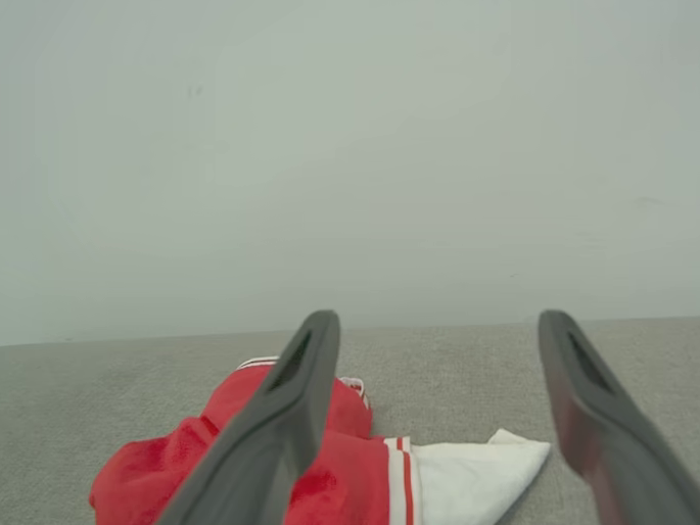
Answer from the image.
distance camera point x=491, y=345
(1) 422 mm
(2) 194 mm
(1)
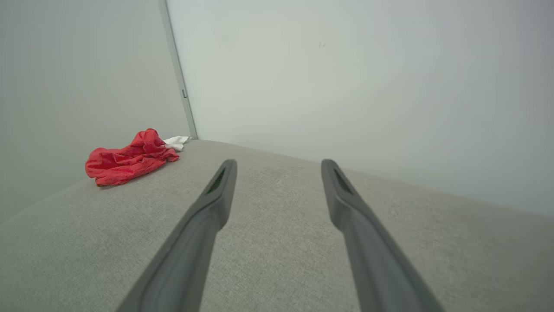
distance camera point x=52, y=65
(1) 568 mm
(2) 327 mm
(1)
